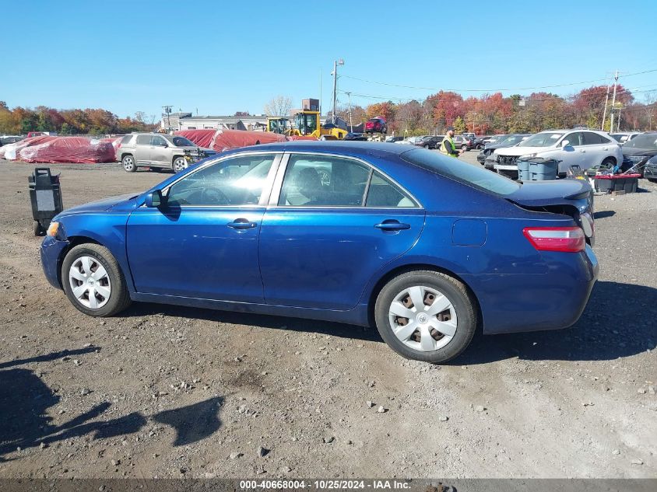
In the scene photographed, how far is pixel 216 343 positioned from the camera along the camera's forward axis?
173 inches

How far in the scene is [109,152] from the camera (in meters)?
30.3

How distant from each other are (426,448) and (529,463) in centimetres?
55

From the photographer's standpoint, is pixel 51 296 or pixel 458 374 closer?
pixel 458 374

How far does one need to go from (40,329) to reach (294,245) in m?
2.47

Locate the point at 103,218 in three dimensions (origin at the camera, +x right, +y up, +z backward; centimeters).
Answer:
(-203, 25, -477)

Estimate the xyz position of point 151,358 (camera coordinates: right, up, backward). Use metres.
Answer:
(-1.38, -0.88, -4.12)

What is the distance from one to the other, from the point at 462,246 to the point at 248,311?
6.08ft

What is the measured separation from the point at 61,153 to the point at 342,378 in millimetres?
30705

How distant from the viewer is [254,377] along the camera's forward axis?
3.83 m

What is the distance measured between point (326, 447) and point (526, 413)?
1301mm

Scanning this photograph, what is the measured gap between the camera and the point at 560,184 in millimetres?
4475

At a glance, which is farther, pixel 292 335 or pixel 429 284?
pixel 292 335

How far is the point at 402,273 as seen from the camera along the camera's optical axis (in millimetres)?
3923

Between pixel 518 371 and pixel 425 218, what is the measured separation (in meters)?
1.32

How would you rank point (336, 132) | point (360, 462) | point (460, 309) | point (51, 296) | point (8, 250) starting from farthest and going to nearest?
point (336, 132) > point (8, 250) > point (51, 296) > point (460, 309) > point (360, 462)

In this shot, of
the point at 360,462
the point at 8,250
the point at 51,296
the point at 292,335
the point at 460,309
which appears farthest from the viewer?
the point at 8,250

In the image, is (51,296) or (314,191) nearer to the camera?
(314,191)

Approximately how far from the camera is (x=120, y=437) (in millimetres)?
3097

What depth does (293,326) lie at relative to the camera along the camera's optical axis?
4754 millimetres

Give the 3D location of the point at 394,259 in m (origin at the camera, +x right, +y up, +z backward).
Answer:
(0.48, -0.10, -3.85)

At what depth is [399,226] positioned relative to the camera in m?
3.85

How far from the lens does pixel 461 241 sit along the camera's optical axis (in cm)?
372
